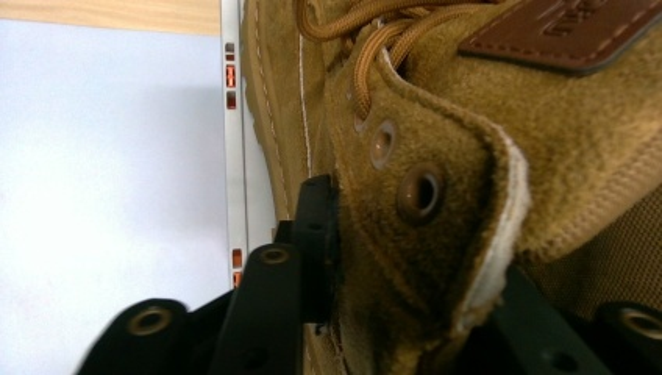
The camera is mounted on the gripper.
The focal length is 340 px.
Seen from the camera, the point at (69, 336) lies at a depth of 299 mm.
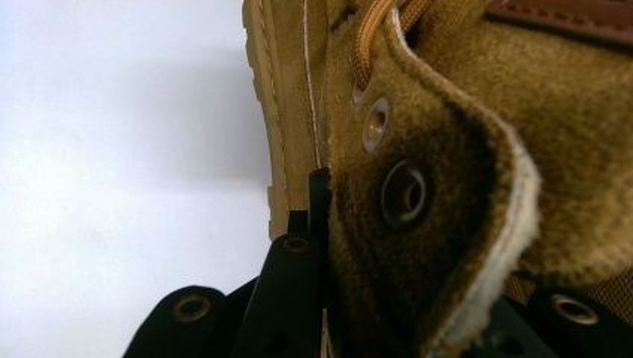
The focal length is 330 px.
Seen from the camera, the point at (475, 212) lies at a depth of 52 mm.
